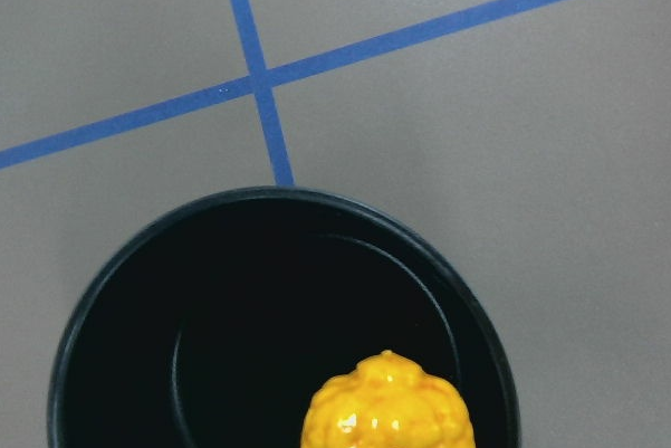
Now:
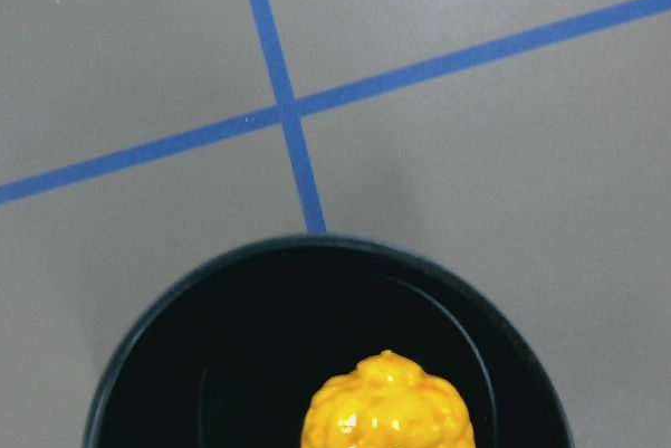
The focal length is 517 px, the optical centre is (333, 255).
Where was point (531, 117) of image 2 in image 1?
[497, 85]
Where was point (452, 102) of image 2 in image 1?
[420, 71]
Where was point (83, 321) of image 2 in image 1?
[62, 286]
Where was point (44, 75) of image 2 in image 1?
[27, 49]
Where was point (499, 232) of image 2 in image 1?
[465, 198]
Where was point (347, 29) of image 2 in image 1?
[319, 1]
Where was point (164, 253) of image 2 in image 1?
[141, 219]
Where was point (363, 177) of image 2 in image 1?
[333, 144]
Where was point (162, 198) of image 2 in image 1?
[139, 166]
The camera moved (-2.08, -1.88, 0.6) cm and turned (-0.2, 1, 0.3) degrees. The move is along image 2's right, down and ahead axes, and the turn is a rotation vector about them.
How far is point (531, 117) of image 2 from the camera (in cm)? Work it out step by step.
Match in image 1: (497, 85)
Lens distortion: small
Without the rotation = (497, 85) rotated by (0.2, -1, -0.3) degrees = (486, 83)
Disparity in x = 486 - 531 = -45 px
Pixels from centre = 486 - 333 = 153 px
Depth = (focal length * move right - pixels from centre * move ahead) / disparity = (517 * (-2.08) - 153 * 0.6) / (-45) = (-1075.36 - 91.8) / (-45) = -1167.16 / (-45) = 25.9 cm
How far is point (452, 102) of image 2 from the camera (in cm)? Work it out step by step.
Match in image 1: (420, 71)
Lens distortion: small
Without the rotation = (420, 71) rotated by (0.2, -1, -0.3) degrees = (410, 69)
Disparity in x = 410 - 452 = -42 px
Pixels from centre = 410 - 333 = 77 px
Depth = (focal length * move right - pixels from centre * move ahead) / disparity = (517 * (-2.08) - 77 * 0.6) / (-42) = (-1075.36 - 46.2) / (-42) = -1121.56 / (-42) = 26.7 cm
